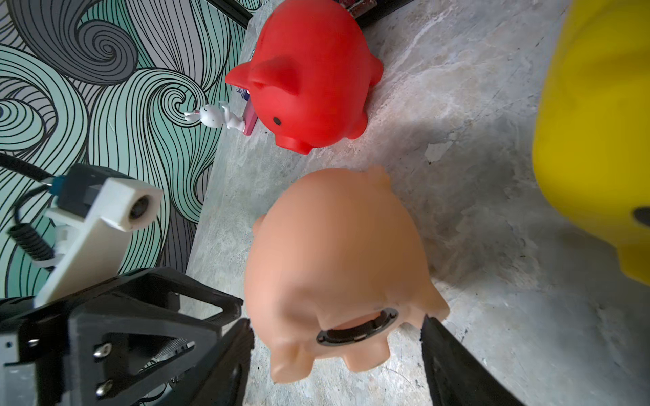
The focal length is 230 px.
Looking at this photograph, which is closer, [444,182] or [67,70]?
[444,182]

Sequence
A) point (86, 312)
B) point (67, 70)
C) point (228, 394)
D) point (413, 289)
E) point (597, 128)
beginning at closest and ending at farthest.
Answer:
point (597, 128)
point (228, 394)
point (413, 289)
point (86, 312)
point (67, 70)

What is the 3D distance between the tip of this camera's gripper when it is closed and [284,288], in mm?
26

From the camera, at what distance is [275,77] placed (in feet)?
0.53

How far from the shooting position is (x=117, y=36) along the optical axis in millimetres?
479

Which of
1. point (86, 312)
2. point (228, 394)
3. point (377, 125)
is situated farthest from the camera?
point (377, 125)

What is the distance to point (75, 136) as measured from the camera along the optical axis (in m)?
0.46

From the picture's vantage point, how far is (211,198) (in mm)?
527

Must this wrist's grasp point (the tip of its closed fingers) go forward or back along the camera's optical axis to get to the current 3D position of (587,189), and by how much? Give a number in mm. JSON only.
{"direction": "back", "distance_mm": 27}

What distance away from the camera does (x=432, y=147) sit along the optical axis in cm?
17.2

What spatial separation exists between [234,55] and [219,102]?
0.13 metres

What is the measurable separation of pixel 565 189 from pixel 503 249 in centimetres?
6.8

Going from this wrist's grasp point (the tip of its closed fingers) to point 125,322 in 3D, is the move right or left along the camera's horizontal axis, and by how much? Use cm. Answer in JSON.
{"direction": "left", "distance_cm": 12.1}

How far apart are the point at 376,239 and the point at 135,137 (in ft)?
2.13

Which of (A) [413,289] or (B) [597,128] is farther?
(A) [413,289]

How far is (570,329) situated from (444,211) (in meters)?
0.08

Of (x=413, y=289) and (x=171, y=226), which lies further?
(x=171, y=226)

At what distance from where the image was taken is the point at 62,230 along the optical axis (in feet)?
0.50

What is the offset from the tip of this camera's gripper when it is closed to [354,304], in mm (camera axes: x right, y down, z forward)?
(9, -11, -1)

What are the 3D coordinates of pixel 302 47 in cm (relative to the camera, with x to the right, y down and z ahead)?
(-2.0, -10.3, 16.4)

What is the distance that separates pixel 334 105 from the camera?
7.24 inches

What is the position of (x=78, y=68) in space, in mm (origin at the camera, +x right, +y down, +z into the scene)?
(-499, -242, 450)

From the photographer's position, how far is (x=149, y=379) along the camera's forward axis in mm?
141

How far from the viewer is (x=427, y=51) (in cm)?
19.1

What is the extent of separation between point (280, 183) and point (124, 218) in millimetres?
179

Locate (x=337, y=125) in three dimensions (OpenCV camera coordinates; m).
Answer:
(0.006, -0.060, 0.196)

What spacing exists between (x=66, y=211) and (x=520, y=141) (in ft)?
0.94
